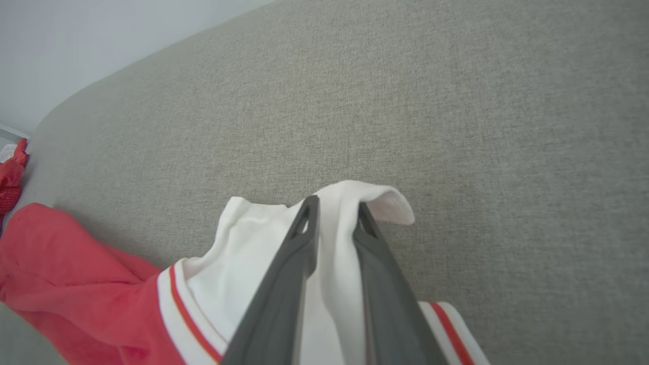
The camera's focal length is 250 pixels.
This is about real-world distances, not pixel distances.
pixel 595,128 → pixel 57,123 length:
24 in.
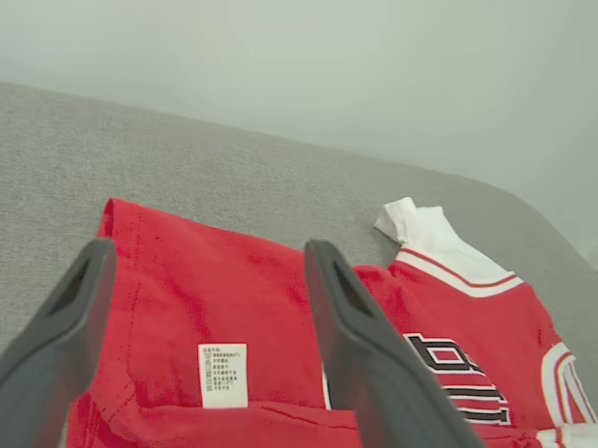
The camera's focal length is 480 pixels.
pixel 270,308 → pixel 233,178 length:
6 in.
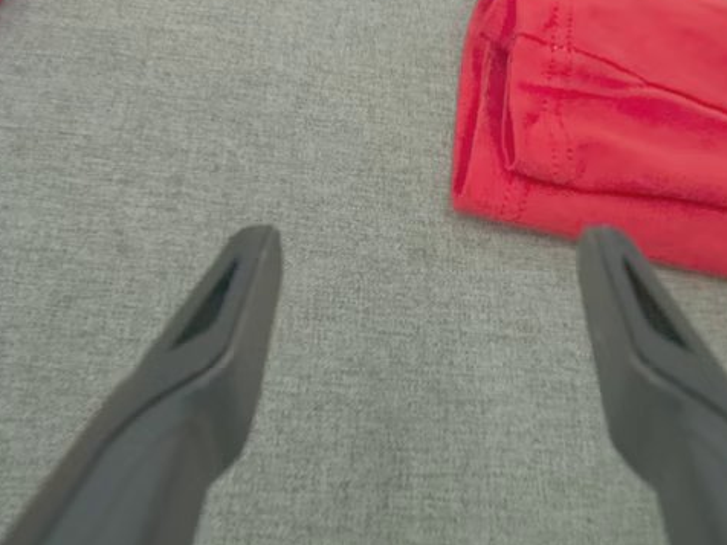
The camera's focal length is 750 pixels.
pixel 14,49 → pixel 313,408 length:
5 in.
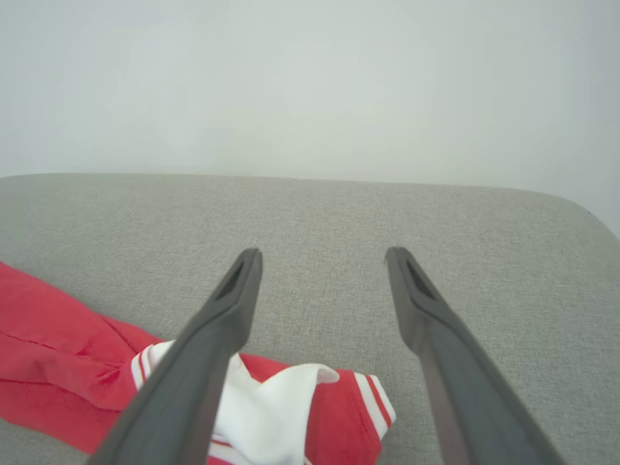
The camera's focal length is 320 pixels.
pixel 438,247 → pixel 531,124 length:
12 in.
